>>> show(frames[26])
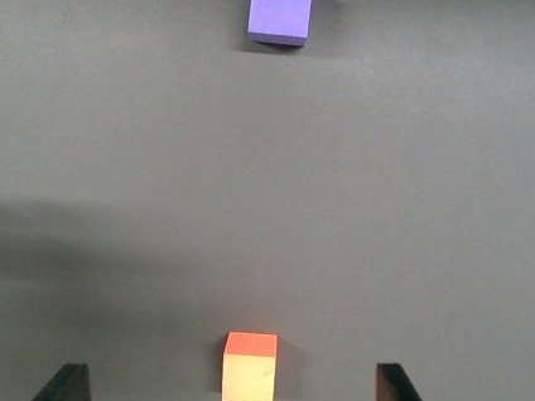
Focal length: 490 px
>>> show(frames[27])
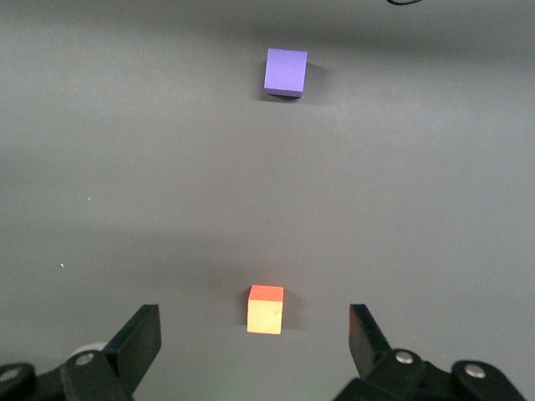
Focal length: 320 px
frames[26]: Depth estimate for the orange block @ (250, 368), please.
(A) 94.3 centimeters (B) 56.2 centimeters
B
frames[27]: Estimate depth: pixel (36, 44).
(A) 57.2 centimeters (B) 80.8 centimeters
A
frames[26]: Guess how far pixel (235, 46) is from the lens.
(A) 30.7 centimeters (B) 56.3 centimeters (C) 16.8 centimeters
B
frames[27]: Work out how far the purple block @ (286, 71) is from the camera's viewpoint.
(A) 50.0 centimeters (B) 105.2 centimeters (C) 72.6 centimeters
A
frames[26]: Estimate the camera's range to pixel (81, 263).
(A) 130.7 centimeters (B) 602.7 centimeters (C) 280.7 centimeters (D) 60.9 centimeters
D
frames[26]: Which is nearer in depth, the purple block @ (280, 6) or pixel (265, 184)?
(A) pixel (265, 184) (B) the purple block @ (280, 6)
B
